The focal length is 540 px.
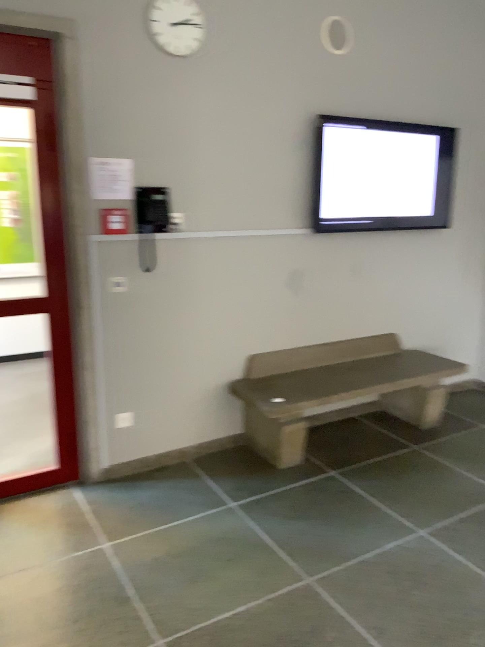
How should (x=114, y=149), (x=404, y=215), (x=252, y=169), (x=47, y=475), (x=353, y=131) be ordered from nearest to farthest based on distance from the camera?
(x=114, y=149), (x=47, y=475), (x=252, y=169), (x=353, y=131), (x=404, y=215)

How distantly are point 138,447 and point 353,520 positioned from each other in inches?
52.6

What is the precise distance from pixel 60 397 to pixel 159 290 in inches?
32.0

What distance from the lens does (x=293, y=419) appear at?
3230mm

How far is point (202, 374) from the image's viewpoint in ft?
11.3

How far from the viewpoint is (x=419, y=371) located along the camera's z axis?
3.79m

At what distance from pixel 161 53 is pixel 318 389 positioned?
215 cm

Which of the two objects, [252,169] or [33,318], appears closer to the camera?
[33,318]

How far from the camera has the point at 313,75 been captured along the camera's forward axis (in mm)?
3408

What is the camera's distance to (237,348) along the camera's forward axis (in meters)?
3.55

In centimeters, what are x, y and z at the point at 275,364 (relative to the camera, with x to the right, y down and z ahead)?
(23, 32, 365)

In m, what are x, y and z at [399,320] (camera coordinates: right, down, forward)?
(1.24, 0.04, 4.24)

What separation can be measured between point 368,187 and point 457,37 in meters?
1.38

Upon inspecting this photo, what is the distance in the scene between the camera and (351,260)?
3.89 metres

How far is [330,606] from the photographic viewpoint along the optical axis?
2182 millimetres

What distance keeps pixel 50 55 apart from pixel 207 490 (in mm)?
2404

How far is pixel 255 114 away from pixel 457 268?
6.77ft

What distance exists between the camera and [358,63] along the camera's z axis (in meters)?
3.58

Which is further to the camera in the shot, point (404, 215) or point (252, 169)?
point (404, 215)

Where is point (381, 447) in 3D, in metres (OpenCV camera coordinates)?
(0.92, 0.86, 3.54)

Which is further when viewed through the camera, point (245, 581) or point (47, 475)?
point (47, 475)

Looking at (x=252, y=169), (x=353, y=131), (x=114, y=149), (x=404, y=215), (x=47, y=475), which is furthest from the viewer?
(x=404, y=215)

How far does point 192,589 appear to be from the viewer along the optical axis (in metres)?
2.27
